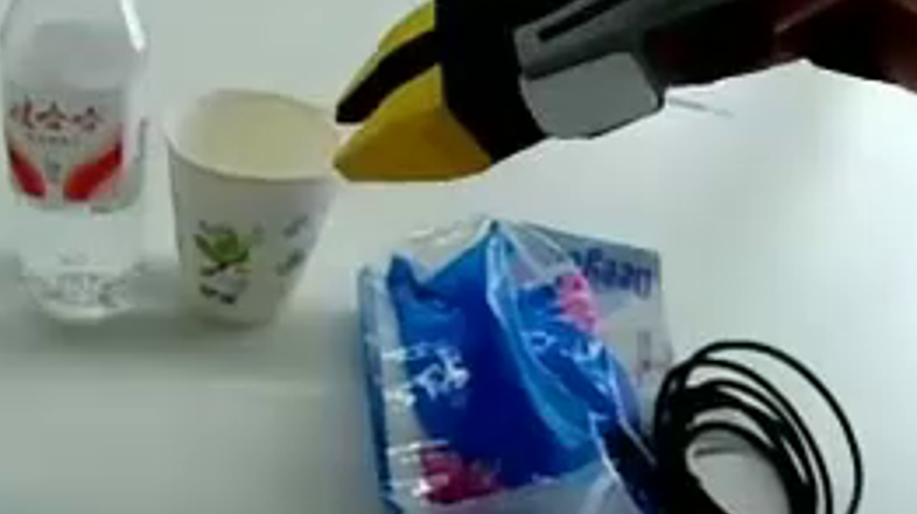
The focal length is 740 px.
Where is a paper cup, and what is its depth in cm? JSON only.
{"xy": [250, 197], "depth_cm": 25.8}
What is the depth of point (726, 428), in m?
0.31
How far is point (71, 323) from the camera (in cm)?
28.4
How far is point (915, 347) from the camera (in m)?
0.41
